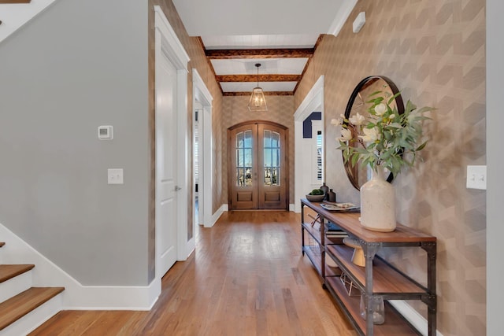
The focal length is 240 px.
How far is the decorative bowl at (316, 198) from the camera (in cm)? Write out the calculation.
Edge pixels: (306, 198), (324, 198)
Real size ≈ 22.2 cm
Apparent size = 324 - 306 = 18 px
Depth = focal length × real size / apparent size = 240 × 22.2 / 18 = 296.0 cm
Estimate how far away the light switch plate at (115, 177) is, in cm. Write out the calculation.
Edge pixels: (107, 176), (123, 176)
Real size ≈ 13.7 cm
Apparent size = 123 - 107 = 16 px
Depth = focal length × real size / apparent size = 240 × 13.7 / 16 = 205.5 cm
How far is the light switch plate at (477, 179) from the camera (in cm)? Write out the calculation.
Edge pixels: (476, 165), (476, 189)
Real size ≈ 11.7 cm
Apparent size = 189 - 165 = 24 px
Depth = focal length × real size / apparent size = 240 × 11.7 / 24 = 117.0 cm
